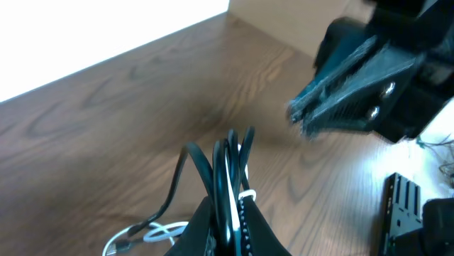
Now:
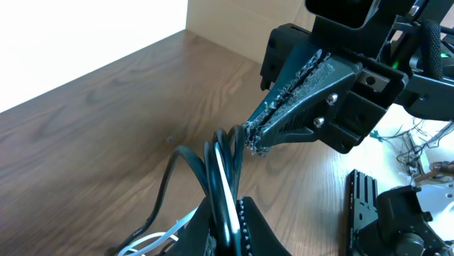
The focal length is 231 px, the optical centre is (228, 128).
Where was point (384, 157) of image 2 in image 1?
[425, 165]
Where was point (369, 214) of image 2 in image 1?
[408, 222]
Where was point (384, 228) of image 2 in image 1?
[428, 238]
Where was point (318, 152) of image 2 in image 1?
[357, 150]
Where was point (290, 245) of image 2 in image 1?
[318, 241]
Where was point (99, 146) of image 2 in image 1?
[139, 120]
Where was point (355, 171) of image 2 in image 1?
[395, 175]
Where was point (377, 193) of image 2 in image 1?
[420, 201]
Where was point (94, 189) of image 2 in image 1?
[132, 160]
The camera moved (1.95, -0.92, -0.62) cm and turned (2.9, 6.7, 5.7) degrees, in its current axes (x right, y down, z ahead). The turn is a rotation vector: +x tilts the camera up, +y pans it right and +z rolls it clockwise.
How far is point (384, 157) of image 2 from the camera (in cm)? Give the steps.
In image 1: (425, 165)
Lens distortion: small
Corrected for the turn = (425, 165) rotated by (-2.9, -6.7, -5.7) degrees = (386, 156)
Parallax in x = 386 - 384 = 2 px, too small to triangulate
Depth by eye ~ 213.5 cm
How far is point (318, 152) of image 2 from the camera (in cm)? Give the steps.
In image 1: (357, 150)
Lens distortion: small
Corrected for the turn = (357, 150) rotated by (-2.9, -6.7, -5.7) degrees = (326, 149)
Parallax in x = 326 - 318 = 8 px, too small to triangulate
Depth by eye ~ 62.9 cm
